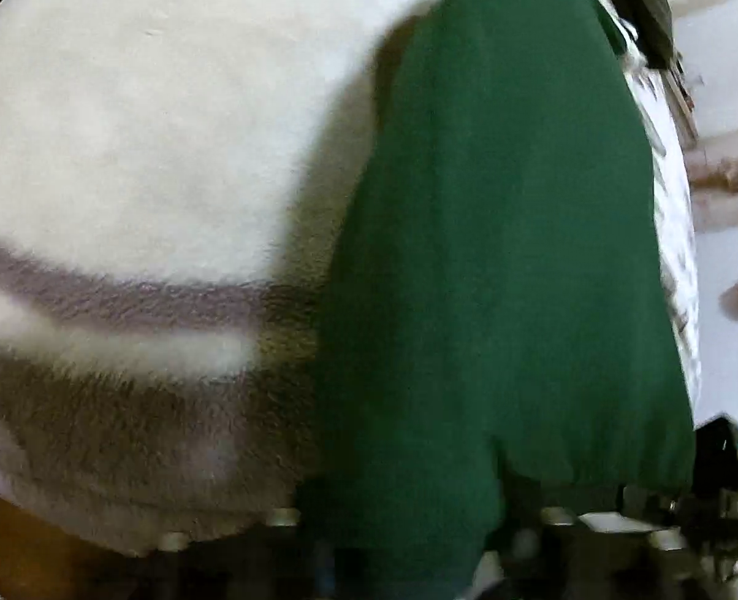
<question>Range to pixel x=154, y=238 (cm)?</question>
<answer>13.2cm</answer>
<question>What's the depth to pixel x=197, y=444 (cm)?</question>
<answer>13.0cm</answer>
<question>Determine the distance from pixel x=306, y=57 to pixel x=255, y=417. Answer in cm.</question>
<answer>18.3cm</answer>
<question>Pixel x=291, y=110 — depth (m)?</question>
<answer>0.168m</answer>
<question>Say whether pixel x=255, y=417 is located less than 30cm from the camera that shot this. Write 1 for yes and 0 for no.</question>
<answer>1</answer>
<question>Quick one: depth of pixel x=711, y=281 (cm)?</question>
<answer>105.6cm</answer>
